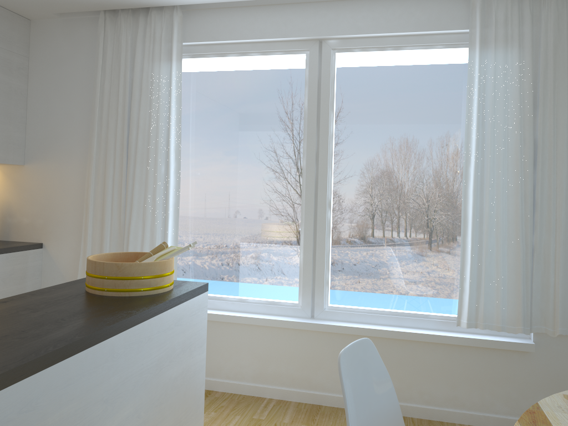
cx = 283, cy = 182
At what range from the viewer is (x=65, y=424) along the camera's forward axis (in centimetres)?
138

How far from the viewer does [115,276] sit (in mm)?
2018

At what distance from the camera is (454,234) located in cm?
318

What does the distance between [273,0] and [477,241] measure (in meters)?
2.09

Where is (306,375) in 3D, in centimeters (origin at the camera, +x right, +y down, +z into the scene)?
(15, 130, 328)

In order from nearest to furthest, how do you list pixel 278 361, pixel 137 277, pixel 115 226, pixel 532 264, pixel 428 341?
pixel 137 277 → pixel 532 264 → pixel 428 341 → pixel 278 361 → pixel 115 226

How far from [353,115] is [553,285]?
1.60 metres

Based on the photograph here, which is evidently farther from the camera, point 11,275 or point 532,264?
point 11,275

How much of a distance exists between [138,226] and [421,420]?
7.43 ft

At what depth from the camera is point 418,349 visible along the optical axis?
10.2 ft

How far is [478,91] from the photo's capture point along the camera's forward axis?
9.88 feet

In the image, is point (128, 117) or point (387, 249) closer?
point (387, 249)

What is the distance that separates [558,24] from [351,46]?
1.24 m

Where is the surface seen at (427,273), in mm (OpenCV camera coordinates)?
(941, 599, 3208)

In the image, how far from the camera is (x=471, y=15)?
121 inches

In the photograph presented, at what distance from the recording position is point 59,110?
12.5 ft

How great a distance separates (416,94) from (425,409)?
2023 mm

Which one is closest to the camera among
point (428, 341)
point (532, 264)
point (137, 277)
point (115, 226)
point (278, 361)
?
point (137, 277)

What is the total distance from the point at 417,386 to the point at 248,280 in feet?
4.29

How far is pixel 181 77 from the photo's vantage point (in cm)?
354

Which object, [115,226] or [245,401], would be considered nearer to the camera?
[245,401]

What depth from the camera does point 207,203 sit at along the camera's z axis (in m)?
3.59

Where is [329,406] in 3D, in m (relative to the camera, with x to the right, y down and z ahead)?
(0.30, 1.48, 3.23)
